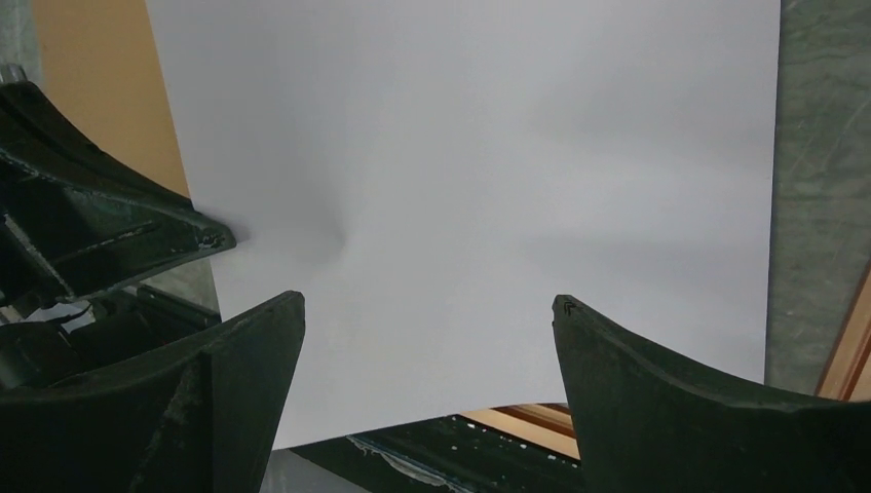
How far must the end effector move forward until its tips are level with the plain white sheet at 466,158?
5 inches

How should I move, left or right, to get my gripper in line with the plain white sheet?
Right

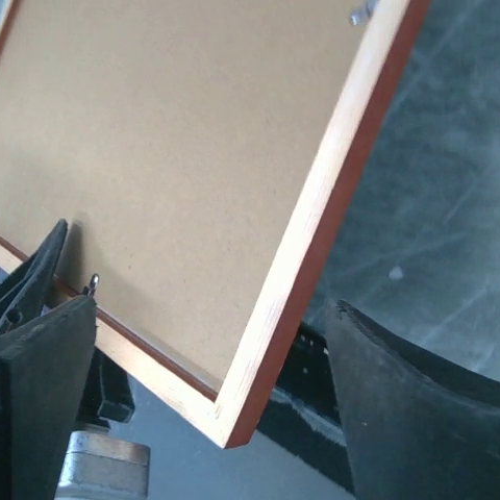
How far must the end effector move forward until its tips are level with the board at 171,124?
6 inches

How should I move, left or right, to get my gripper in line with the board?
Left

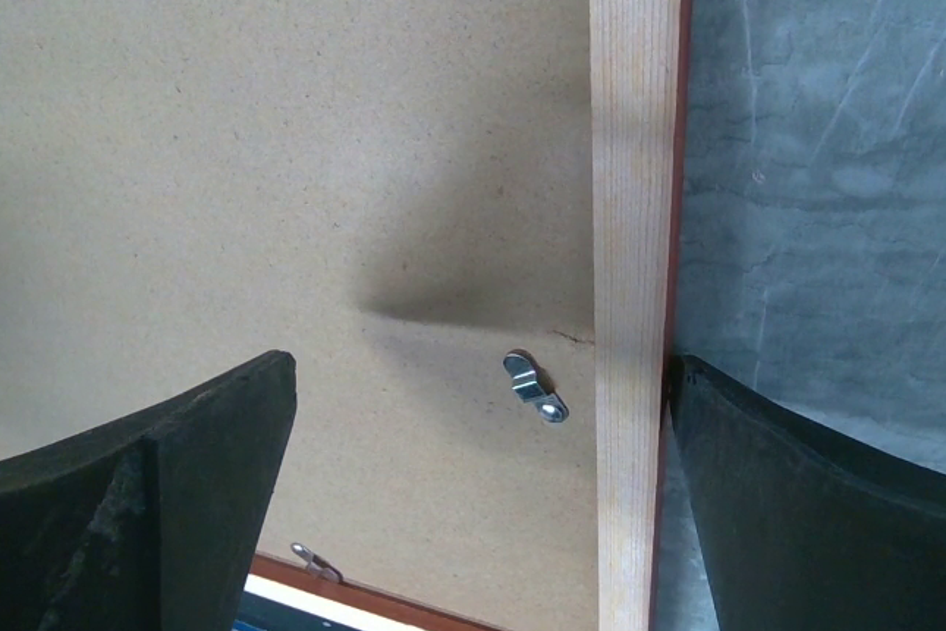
How should I move, left or right, to get my gripper in line with the small metal clip at 531,388?
Right

